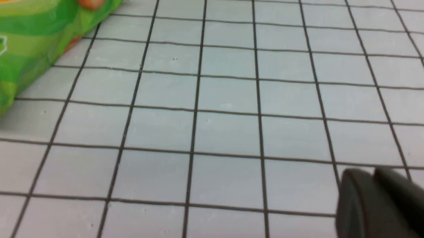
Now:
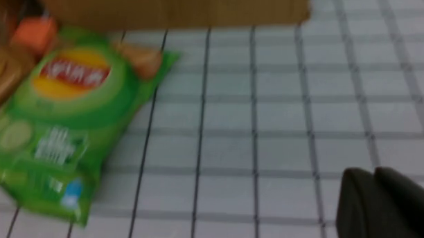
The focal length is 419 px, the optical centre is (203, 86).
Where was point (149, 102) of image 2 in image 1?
[89, 39]
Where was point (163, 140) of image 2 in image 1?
[98, 71]
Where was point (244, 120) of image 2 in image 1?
[190, 61]
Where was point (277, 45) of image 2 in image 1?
[231, 2]
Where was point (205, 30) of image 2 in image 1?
out of view
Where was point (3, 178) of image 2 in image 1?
out of view
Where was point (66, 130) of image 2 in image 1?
out of view
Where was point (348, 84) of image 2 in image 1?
[300, 39]
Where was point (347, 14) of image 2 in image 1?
out of view
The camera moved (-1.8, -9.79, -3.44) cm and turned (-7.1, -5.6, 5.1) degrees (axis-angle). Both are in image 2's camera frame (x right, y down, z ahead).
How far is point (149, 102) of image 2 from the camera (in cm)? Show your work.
Match in image 1: (89, 39)
Lens distortion: small
Without the rotation = (89, 39) rotated by (7.1, 5.6, -5.1) degrees = (124, -4)
Shift in y = -4 - 102 = -106 px
Pixels from centre = -4 - 86 = -90 px
Depth = (focal length * move down - pixels from centre * move ahead) / shift = (419 * (-9.79) - (-90) * (-3.44)) / (-106) = (-4102.01 - 309.6) / (-106) = -4411.61 / (-106) = 41.6 cm
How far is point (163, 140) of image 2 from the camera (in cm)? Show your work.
Match in image 1: (98, 71)
Lens distortion: small
Without the rotation = (98, 71) rotated by (7.1, 5.6, -5.1) degrees = (137, 27)
Shift in y = 27 - 140 = -113 px
Pixels from centre = 27 - 86 = -59 px
Depth = (focal length * move down - pixels from centre * move ahead) / shift = (419 * (-9.79) - (-59) * (-3.44)) / (-113) = (-4102.01 - 202.96) / (-113) = -4304.97 / (-113) = 38.1 cm
